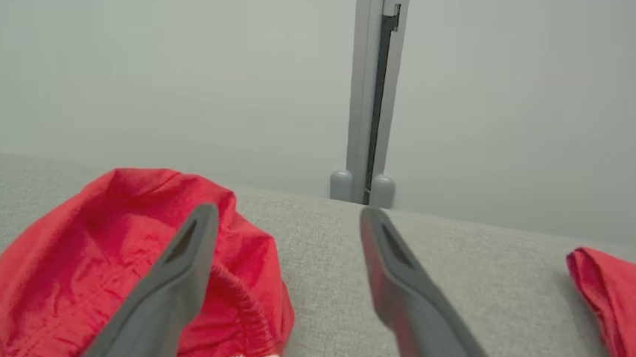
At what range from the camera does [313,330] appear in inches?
8.41

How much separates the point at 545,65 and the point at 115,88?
2.290 feet

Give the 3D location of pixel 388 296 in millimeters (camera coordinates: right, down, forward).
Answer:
(16, 27, 82)

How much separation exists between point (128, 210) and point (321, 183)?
480mm

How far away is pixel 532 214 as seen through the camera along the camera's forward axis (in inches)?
22.71

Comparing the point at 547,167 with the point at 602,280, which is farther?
the point at 547,167

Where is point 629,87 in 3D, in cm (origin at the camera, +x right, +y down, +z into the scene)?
(37.8, -11.1, 45.8)

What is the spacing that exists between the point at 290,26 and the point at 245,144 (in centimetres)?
22.0

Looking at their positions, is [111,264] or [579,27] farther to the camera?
[579,27]

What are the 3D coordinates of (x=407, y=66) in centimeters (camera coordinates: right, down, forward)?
(12.3, -15.5, 51.8)

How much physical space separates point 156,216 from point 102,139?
675 millimetres

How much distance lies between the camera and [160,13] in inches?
22.37

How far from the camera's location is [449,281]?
0.26 metres

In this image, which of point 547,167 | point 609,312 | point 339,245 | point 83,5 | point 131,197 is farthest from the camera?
point 83,5

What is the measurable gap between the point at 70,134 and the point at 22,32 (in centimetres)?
21.5

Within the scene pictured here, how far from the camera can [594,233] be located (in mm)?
562

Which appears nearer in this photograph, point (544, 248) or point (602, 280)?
point (602, 280)

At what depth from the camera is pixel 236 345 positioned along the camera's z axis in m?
0.17

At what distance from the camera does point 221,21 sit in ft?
1.80

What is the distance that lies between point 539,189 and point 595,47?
7.90 inches

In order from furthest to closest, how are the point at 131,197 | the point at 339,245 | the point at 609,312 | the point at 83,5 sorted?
1. the point at 83,5
2. the point at 339,245
3. the point at 609,312
4. the point at 131,197

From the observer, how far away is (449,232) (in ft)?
1.04

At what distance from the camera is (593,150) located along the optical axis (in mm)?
506
